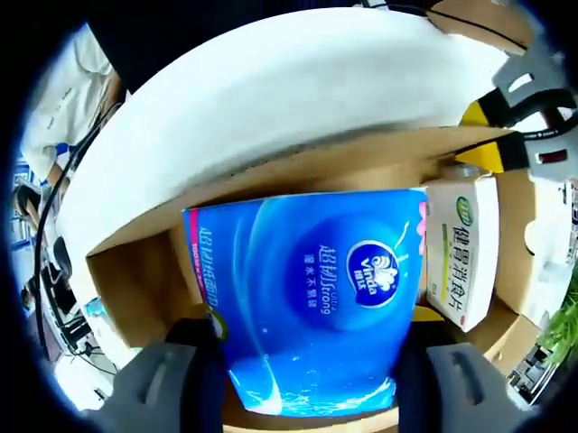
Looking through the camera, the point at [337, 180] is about 14 cm away.
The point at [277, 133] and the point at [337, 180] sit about 6 cm from each other.
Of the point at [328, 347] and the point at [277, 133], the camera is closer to the point at [328, 347].
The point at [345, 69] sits 13 cm from the camera.
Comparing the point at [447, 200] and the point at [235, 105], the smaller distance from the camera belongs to the point at [447, 200].
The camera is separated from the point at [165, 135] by 13 cm.
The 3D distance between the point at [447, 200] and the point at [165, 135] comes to 24 cm.
